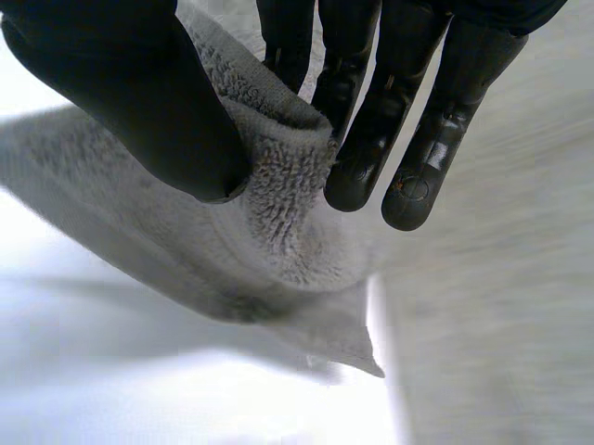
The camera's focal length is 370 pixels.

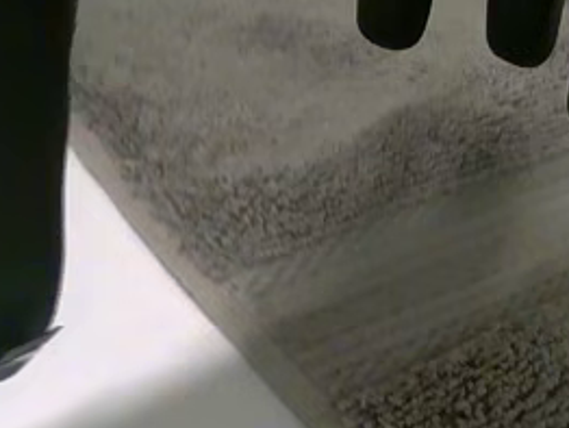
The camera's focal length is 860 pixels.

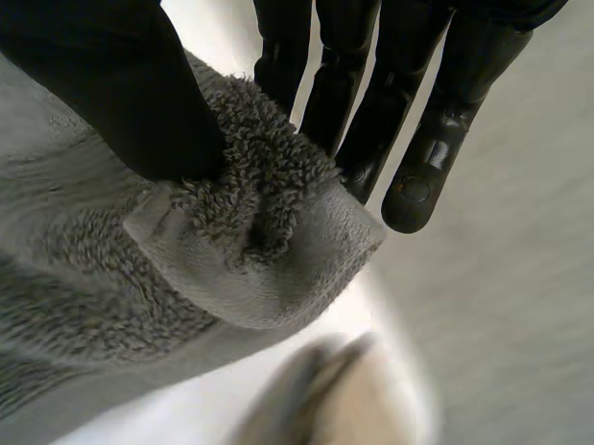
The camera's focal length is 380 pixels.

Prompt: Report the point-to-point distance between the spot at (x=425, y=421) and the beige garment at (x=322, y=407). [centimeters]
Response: 36.2 centimetres

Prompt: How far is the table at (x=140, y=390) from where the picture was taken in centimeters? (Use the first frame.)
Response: 25.6 centimetres

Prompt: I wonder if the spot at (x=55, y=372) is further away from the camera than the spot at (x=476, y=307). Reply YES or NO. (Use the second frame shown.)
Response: NO

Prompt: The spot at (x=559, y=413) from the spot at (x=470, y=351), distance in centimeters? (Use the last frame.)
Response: 13.6 centimetres

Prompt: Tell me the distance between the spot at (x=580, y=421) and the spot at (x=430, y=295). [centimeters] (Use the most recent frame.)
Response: 25.6 centimetres

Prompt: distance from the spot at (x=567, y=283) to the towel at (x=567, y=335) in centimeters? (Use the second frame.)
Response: 1.9 centimetres

